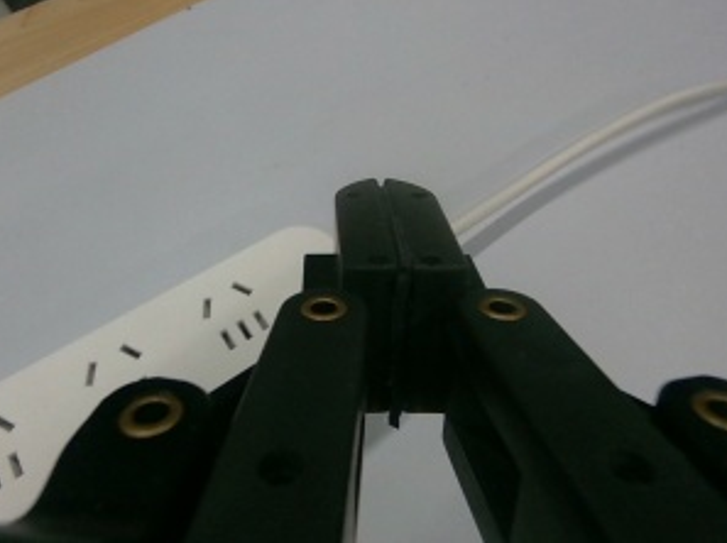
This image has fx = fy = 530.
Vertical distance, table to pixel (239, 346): 0.03 m
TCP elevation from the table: 0.11 m
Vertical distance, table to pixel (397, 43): 0.00 m
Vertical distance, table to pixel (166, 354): 0.03 m
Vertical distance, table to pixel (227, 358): 0.03 m
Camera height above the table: 0.20 m
